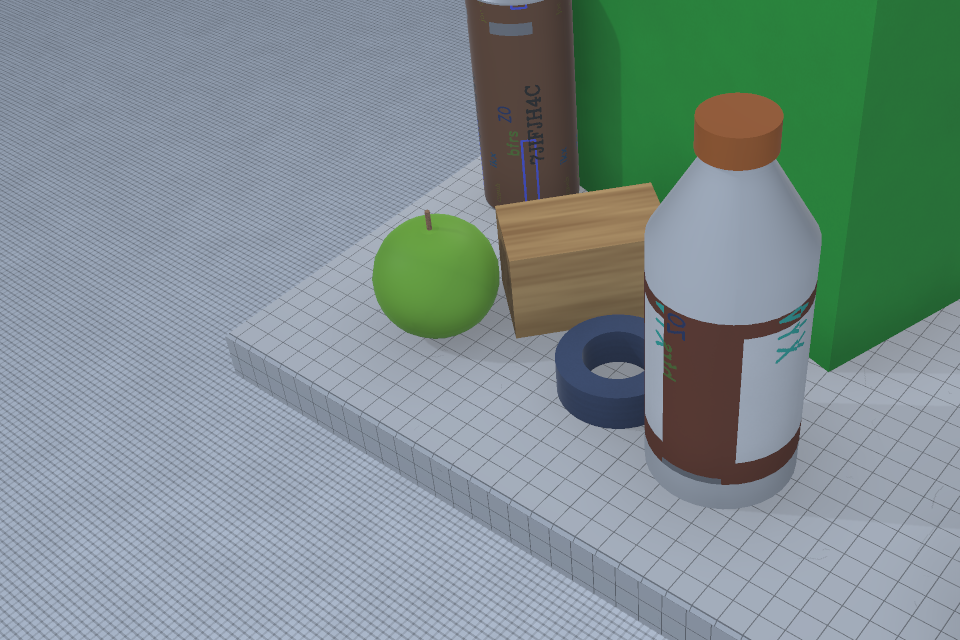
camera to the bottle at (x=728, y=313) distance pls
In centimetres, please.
43.9
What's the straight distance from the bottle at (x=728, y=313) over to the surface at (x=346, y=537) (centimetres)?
103.0
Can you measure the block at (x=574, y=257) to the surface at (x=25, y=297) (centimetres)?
143.0
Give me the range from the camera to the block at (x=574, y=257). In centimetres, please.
57.2
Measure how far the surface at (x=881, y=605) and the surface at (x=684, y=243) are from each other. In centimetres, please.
15.9
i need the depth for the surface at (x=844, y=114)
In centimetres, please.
48.3
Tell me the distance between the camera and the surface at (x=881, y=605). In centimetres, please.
46.4
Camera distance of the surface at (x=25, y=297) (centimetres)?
181.1
